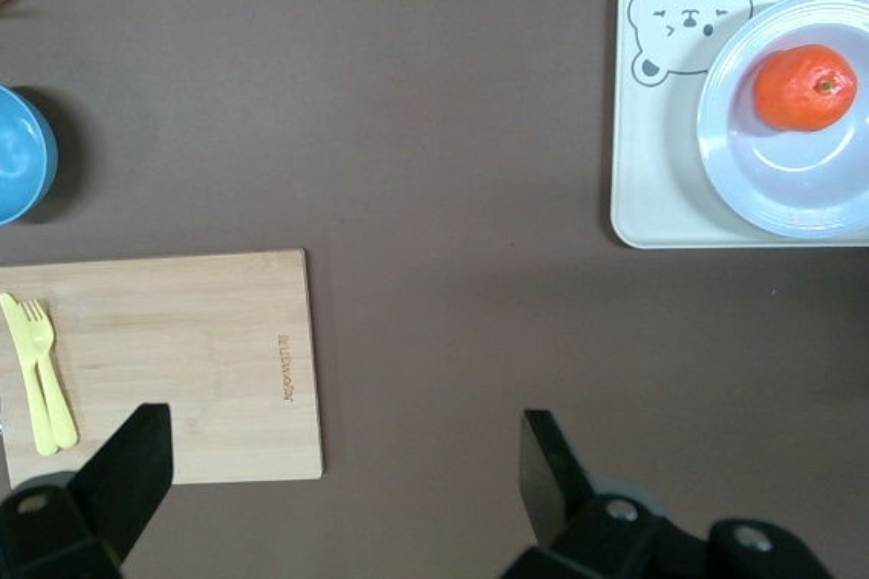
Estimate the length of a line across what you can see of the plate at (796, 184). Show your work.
True size ≈ 21.8 cm
Edges: (783, 0), (783, 235)
Size in pixels = 235 - 0 = 235 px
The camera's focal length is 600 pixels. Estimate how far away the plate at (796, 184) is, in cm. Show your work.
Depth = focal length * true size / size in pixels = 600 * 21.8 / 235 = 55.7 cm
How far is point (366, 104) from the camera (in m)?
0.57
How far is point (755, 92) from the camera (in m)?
0.54
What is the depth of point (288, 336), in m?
0.59
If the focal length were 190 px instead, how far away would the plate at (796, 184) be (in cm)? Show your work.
Depth = focal length * true size / size in pixels = 190 * 21.8 / 235 = 17.6 cm
